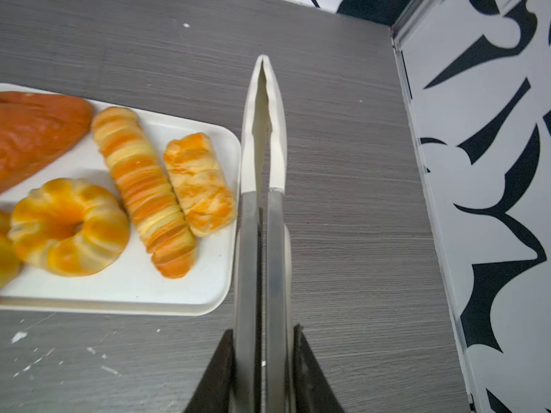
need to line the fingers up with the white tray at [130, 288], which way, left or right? Left
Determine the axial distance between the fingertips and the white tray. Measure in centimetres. 12.5 centimeters
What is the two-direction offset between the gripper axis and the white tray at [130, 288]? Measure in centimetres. Left 13.9 centimeters; down 9.5 centimeters
